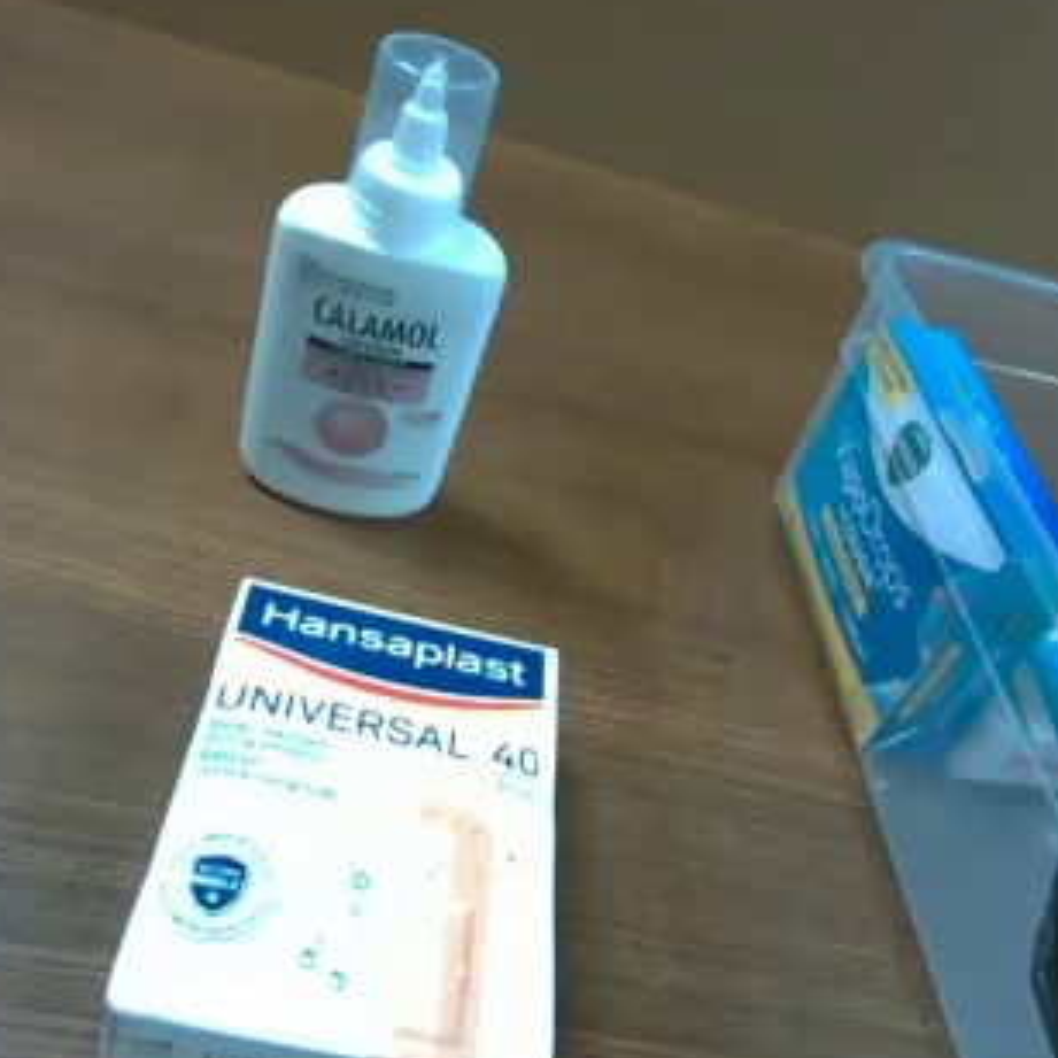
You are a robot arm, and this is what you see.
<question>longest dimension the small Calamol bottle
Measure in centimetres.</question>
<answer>Lengthwise, the small Calamol bottle comes in at around 13.7 centimeters.</answer>
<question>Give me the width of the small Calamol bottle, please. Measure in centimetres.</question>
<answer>The physical width of the small Calamol bottle comes out to 6.0 centimeters.</answer>
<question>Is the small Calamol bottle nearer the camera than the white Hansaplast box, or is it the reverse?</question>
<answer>Between the small Calamol bottle and the white Hansaplast box, the one closer to the camera is the white Hansaplast box.</answer>
